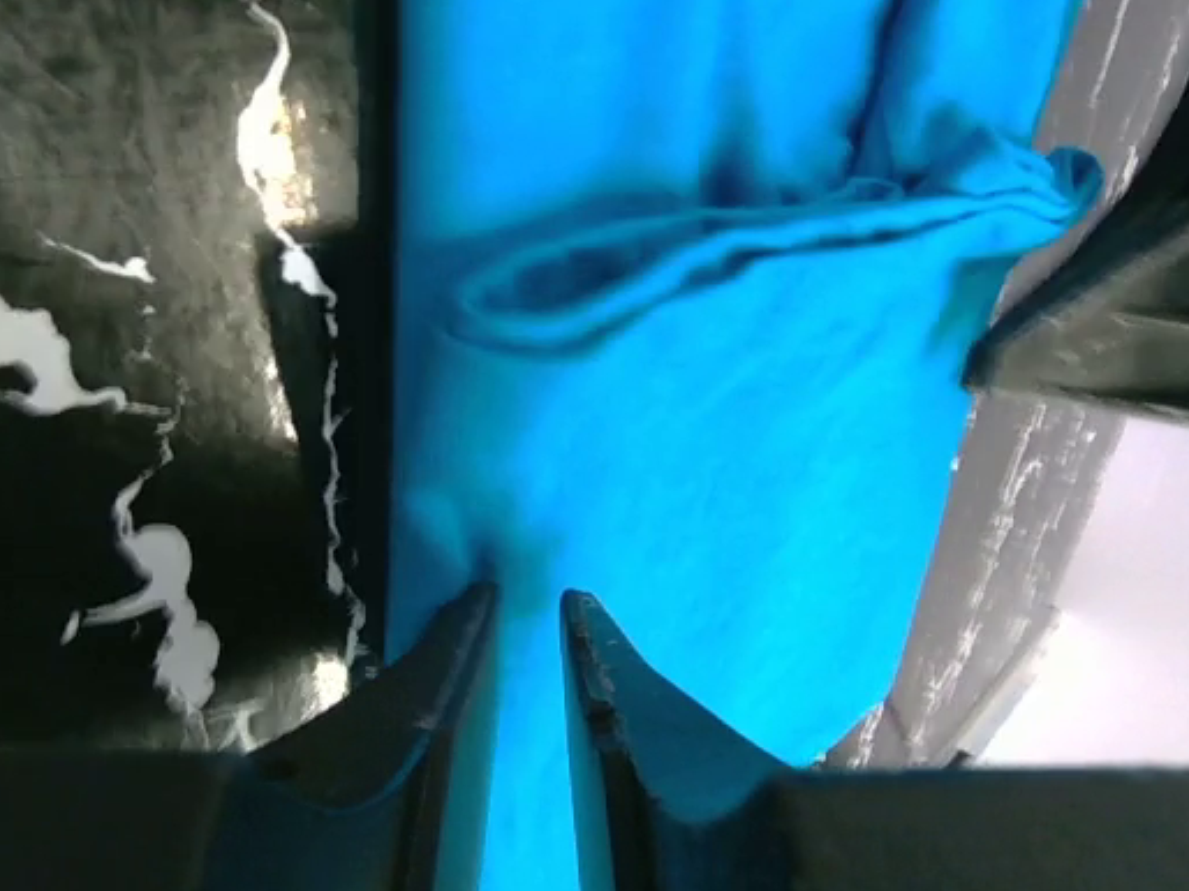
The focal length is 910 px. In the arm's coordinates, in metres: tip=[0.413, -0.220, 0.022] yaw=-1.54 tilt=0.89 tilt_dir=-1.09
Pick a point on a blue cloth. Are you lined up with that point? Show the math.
Blue cloth: at (729, 188)
Where the gripper would land if lowered vertically: (507, 604)
Offset right in the picture ~ 0.061 m
Offset up in the picture ~ 0.059 m
Picture right, in the arm's axes = (cos(yaw), sin(yaw)) = (cos(-1.54), sin(-1.54)) = (0.031, -1.000)
Picture up, in the arm's axes = (-sin(yaw), cos(yaw)) = (1.000, 0.031)
Move = offset right * picture right + offset up * picture up = 0.061 * (0.031, -1.000) + 0.059 * (1.000, 0.031) = (0.061, -0.059) m
Target = tip + move = (0.413, -0.220) + (0.061, -0.059) = (0.474, -0.279) m
Length of the move = sqrt(0.061**2 + (-0.059)**2) = 0.085 m
Lined up (within 0.02 m)? 0.085 >= 0.02, so no
